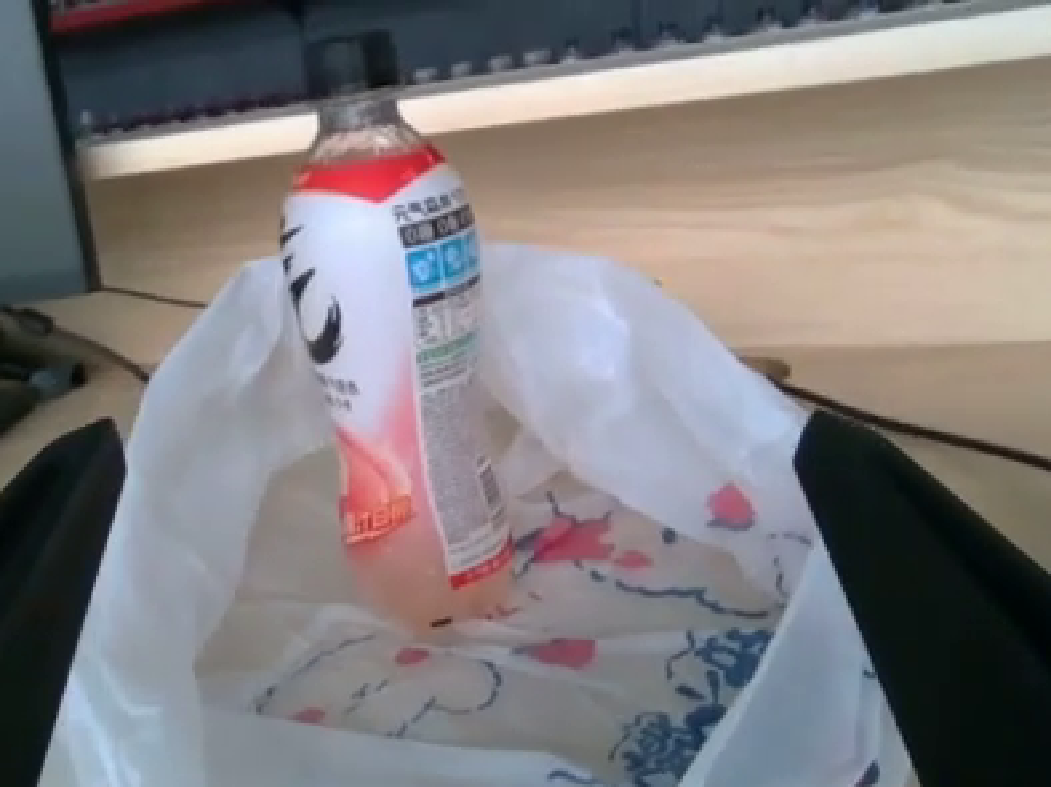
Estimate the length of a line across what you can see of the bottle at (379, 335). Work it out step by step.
Real size ~ 5.7 cm
Opposite edges: (307, 348), (480, 317)
Size in the image = sqrt((480 - 307)**2 + (348 - 317)**2) = 176 px
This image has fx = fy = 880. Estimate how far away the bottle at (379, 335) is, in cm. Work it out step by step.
Depth = focal length * real size / size in the image = 880 * 5.7 / 176 = 28.5 cm
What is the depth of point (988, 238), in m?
0.453
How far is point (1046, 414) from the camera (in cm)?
40.4
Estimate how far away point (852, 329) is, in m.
0.498
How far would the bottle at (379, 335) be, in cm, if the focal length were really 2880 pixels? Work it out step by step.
Depth = focal length * real size / size in the image = 2880 * 5.7 / 176 = 93.3 cm
